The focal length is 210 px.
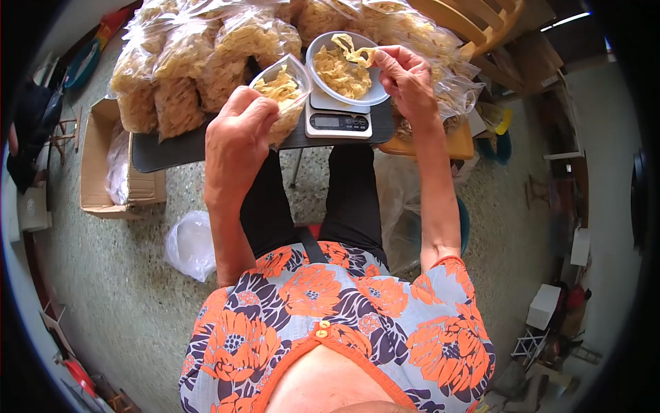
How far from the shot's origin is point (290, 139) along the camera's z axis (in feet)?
1.30

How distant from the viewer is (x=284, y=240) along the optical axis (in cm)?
44.6

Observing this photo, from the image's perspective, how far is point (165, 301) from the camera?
2.514ft

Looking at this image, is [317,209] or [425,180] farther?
[317,209]

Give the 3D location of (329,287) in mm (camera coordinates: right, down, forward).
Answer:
(4, 124, 290)

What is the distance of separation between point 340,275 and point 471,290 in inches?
8.07

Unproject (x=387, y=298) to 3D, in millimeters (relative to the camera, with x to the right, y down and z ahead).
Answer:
(92, 147, 289)

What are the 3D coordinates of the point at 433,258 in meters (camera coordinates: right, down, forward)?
(0.186, 0.098, 0.325)

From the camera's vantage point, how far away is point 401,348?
0.19m

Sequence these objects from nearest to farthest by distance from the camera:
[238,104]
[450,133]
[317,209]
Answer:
[238,104]
[450,133]
[317,209]

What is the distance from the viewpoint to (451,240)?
0.31 meters

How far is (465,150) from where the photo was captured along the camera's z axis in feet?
2.08

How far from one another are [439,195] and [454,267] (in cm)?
11.6

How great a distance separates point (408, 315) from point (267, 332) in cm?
18.2

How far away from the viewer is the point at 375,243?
49.2 centimetres

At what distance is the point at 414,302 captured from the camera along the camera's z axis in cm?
24.9

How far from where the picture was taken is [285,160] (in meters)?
0.89

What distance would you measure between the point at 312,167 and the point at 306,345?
808 millimetres

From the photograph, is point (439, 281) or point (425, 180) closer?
point (439, 281)

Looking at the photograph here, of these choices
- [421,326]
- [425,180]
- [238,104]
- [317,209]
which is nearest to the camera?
[238,104]

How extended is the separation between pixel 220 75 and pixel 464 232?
4.118 feet

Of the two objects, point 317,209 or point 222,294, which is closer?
point 222,294

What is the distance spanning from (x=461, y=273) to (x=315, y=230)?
0.39m
